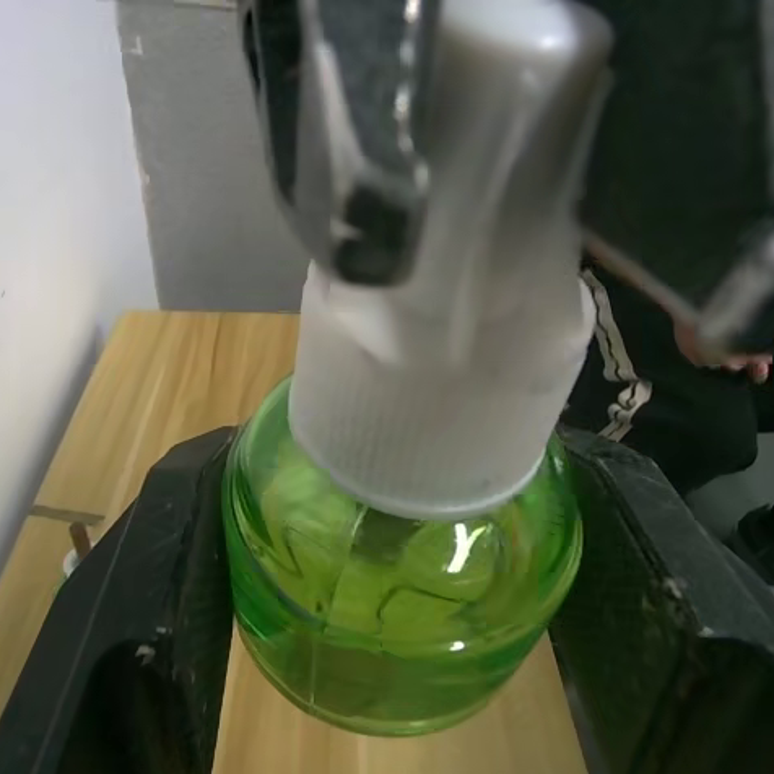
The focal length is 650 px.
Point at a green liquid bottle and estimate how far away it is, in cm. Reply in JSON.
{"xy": [386, 621], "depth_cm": 6.4}
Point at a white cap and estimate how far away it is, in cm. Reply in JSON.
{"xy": [433, 382], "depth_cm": 5.3}
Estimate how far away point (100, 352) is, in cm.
58.0
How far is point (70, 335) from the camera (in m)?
0.51
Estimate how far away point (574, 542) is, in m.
0.07
